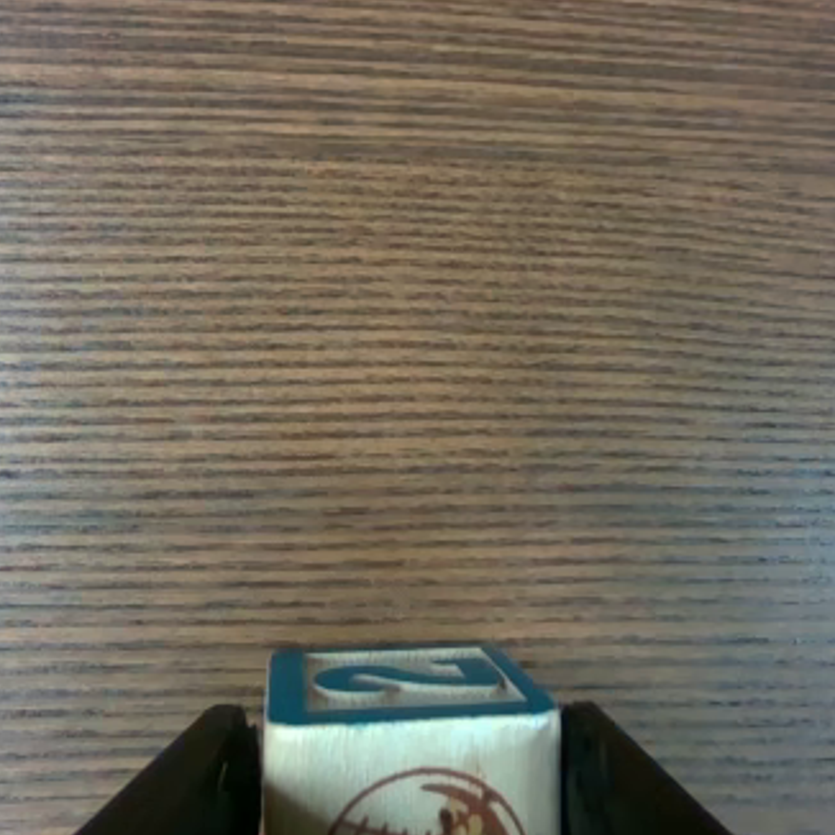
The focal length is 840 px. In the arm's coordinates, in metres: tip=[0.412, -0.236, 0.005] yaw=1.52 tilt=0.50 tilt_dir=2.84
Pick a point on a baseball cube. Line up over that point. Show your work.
Baseball cube: pixel (413, 731)
Where the gripper would land: (403, 750)
Offset right in the image ≈ -0.001 m
Offset up in the image ≈ 0.007 m
Image right, in the arm's axes = (cos(yaw), sin(yaw)) = (cos(1.52), sin(1.52)) = (0.051, 0.999)
Image up, in the arm's axes = (-sin(yaw), cos(yaw)) = (-0.999, 0.051)
Move = offset right × image right + offset up × image up = -0.001 × (0.051, 0.999) + 0.007 × (-0.999, 0.051) = (-0.007, -0.001) m
Target = tip + move = (0.412, -0.236) + (-0.007, -0.001) = (0.405, -0.237) m
Distance to move = √((-0.007)² + (-0.001)²) = 0.007 m
Already lined up (within 0.02 m)? 0.007 < 0.02, so yes
